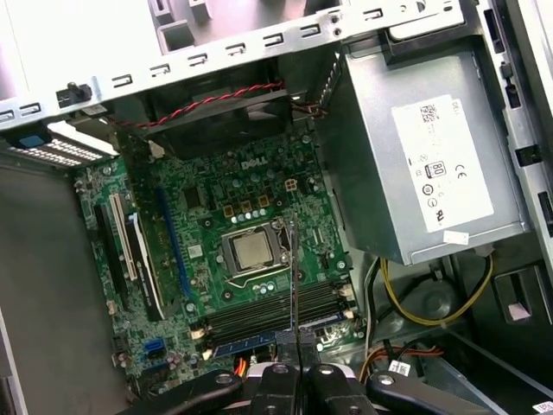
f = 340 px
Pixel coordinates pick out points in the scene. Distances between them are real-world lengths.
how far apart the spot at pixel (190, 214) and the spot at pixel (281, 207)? 9.1 centimetres
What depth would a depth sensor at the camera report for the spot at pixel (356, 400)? 9.0 centimetres
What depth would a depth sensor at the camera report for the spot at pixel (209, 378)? 10.3 centimetres
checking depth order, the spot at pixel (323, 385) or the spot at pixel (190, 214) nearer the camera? the spot at pixel (323, 385)
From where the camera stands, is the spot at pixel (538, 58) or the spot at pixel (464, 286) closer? the spot at pixel (538, 58)
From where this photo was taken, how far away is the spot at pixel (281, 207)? 34.5 centimetres
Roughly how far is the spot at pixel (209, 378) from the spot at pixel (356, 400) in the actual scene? 4.3 centimetres
